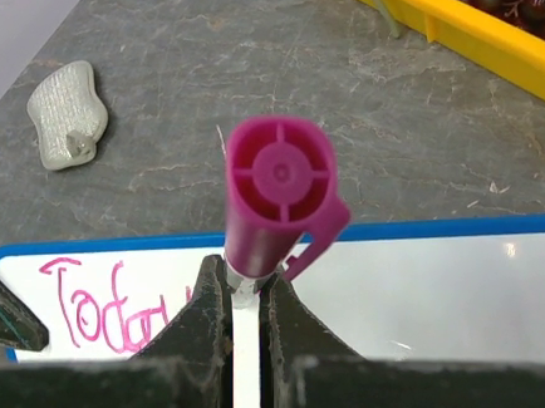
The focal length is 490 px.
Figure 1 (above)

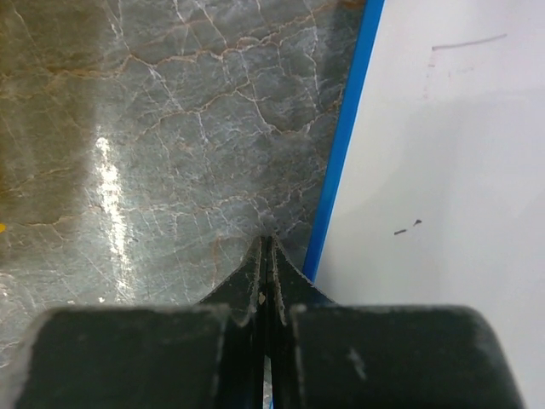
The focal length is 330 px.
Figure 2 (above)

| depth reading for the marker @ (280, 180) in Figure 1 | 5.7cm |
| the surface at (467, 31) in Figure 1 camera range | 32.9cm |
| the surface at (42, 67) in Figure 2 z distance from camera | 12.1cm |
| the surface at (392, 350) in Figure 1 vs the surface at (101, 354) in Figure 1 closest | the surface at (392, 350) in Figure 1 |
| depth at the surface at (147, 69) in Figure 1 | 53.1cm |
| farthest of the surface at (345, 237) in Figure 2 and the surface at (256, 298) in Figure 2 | the surface at (345, 237) in Figure 2 |
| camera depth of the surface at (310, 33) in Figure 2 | 12.7cm |
